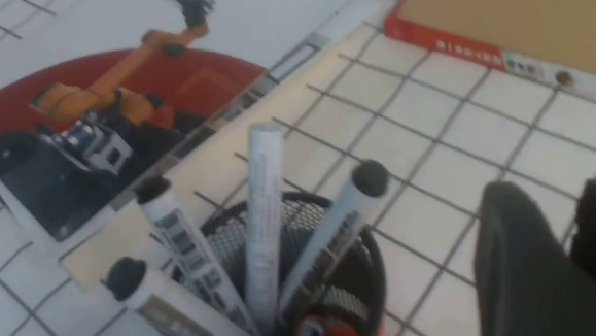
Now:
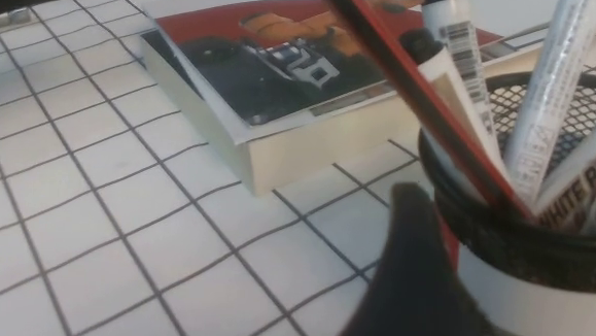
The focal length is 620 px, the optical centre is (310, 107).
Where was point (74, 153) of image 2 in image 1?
out of view
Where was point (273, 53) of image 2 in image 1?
[68, 138]
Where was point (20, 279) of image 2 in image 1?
out of view
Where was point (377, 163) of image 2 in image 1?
hidden
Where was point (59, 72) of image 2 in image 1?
out of view
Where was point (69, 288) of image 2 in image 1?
out of view
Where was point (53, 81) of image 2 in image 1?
out of view
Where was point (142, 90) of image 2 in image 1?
out of view
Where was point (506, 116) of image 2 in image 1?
[244, 233]
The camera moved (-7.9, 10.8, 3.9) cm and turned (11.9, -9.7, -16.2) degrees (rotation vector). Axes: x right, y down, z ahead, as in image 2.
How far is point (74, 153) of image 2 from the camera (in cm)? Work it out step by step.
In image 1: out of view, so can't triangulate
Depth ~ 38.4 cm
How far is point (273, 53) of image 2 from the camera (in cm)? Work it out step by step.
In image 1: (68, 138)
Lens distortion: small
Corrected for the turn = (68, 138) rotated by (-11.9, 9.7, 16.2) degrees = (161, 211)
Disparity in y = 211 - 53 = 158 px
Pixels from centre = 211 - 107 = 104 px
Depth = (focal length * move down - pixels from centre * move ahead) / disparity = (620 * 10.8 - 104 * 3.9) / 158 = (6696 - 405.6) / 158 = 6290.4 / 158 = 39.8 cm
